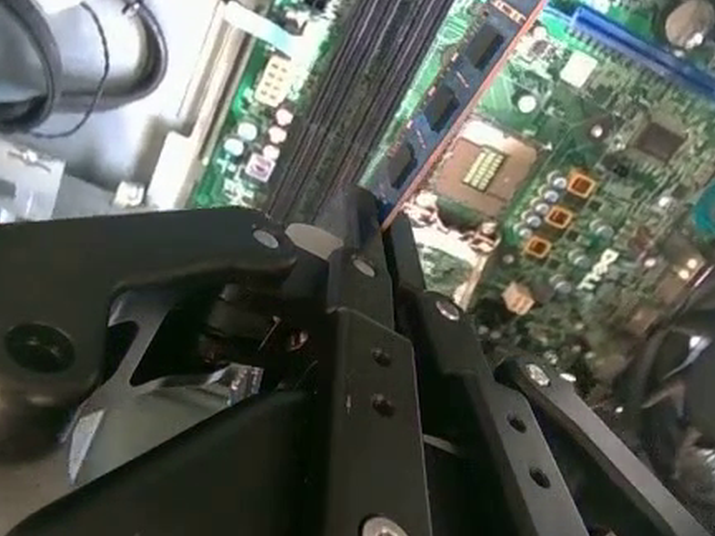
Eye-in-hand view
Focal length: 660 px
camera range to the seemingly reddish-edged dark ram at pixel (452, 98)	14.5 centimeters.
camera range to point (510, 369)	11.5 centimeters.
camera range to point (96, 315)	7.6 centimeters.
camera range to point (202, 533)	6.4 centimeters.
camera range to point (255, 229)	11.3 centimeters.
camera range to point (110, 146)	31.1 centimeters.
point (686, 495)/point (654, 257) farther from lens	Point (654, 257).
